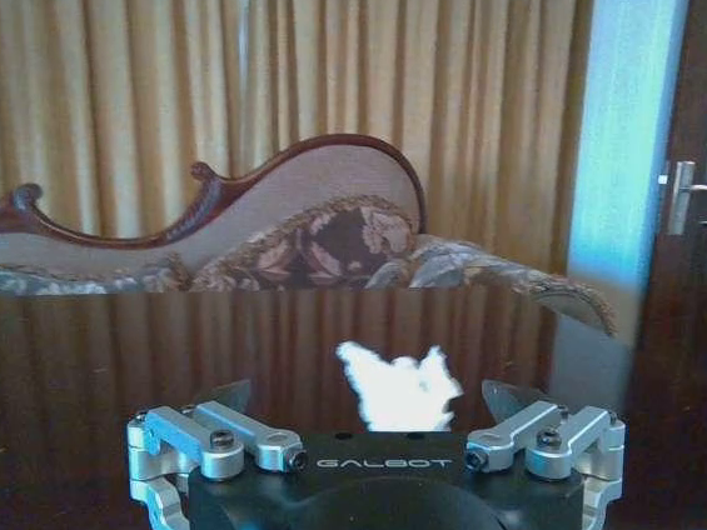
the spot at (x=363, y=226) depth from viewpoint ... 1.53 m
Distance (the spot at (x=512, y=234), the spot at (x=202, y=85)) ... 1.65 m
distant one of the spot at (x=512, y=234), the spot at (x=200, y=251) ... the spot at (x=512, y=234)
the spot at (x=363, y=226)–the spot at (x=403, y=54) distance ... 1.16 m
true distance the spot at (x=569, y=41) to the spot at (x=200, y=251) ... 2.01 m
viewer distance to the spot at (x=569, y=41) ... 2.39 m
